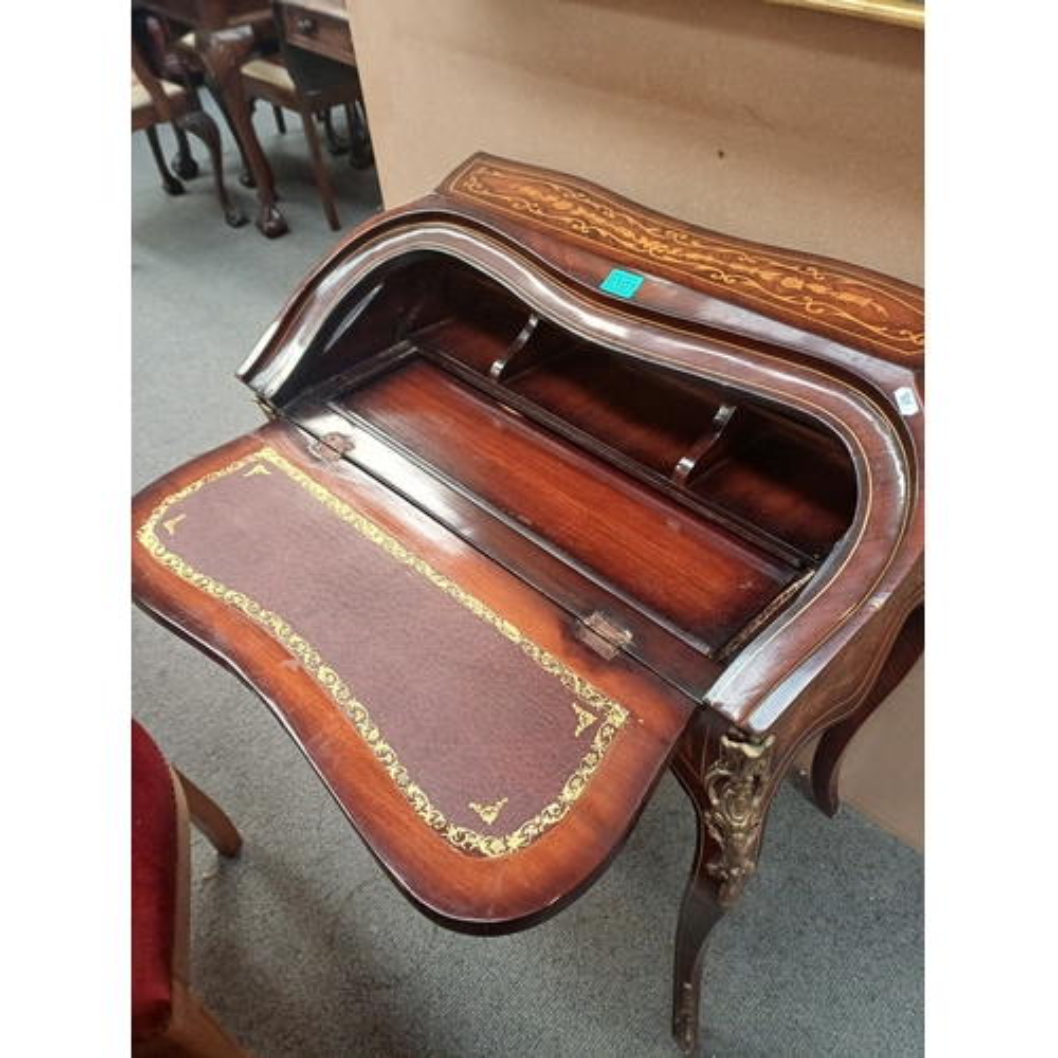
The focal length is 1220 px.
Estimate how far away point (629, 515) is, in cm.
137.0
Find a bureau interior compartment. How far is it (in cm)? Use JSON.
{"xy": [595, 451], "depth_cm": 144.0}
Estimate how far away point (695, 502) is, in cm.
135.8
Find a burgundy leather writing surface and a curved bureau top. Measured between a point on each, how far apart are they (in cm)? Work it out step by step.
Burgundy leather writing surface: pixel (350, 627), depth ~ 128.4 cm
Curved bureau top: pixel (697, 333), depth ~ 125.9 cm
Offset across the image ~ 47.3 cm
Depth offset = 128.4 - 125.9 = 2.5 cm
Distance = sqrt(offset across the image**2 + depth offset**2) = sqrt(47.3**2 + 2.5**2) = 47.4 cm
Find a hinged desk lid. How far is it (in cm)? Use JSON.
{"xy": [409, 676], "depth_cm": 123.3}
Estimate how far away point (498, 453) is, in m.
1.46
